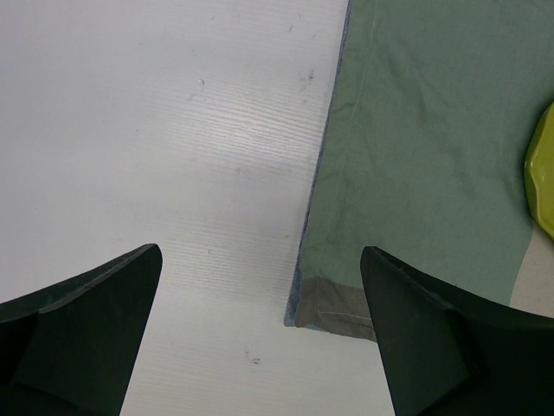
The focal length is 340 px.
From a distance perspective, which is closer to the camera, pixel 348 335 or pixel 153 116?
pixel 153 116

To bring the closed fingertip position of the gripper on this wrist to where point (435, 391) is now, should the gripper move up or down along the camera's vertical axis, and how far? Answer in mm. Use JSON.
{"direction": "down", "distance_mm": 26}

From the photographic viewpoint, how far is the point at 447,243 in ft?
1.035

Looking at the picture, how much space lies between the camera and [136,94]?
29.7 cm

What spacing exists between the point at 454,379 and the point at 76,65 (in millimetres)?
348

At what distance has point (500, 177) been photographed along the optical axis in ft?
1.006

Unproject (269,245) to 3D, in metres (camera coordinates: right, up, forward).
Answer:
(-0.003, -0.030, 0.317)

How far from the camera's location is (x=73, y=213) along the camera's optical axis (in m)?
0.312

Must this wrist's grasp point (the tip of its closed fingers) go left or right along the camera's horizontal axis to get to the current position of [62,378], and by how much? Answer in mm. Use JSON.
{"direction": "left", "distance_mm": 45}

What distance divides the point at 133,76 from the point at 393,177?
24.8cm

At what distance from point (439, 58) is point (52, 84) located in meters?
0.341

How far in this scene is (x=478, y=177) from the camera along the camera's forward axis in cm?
30.7

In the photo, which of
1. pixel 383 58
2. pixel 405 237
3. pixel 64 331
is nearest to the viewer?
pixel 64 331

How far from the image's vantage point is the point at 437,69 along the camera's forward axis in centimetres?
29.3

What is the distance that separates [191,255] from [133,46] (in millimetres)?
192

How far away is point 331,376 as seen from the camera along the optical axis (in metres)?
0.336

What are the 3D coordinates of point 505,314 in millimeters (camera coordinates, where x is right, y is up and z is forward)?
(51, -22, 73)

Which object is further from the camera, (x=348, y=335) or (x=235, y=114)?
(x=348, y=335)

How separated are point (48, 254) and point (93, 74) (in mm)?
171

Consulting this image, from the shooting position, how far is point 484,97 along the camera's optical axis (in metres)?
0.297

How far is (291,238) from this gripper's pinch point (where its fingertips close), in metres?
0.168

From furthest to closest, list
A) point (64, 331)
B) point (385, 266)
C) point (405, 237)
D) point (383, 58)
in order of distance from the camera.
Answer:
point (405, 237), point (383, 58), point (385, 266), point (64, 331)

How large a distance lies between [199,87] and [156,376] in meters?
0.281

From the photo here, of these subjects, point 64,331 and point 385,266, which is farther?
point 385,266

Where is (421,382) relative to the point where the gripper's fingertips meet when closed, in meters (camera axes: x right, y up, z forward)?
(0.045, -0.028, -0.060)

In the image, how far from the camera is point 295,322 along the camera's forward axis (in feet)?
1.032

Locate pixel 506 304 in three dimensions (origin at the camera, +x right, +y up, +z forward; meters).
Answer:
(0.226, -0.088, 0.323)
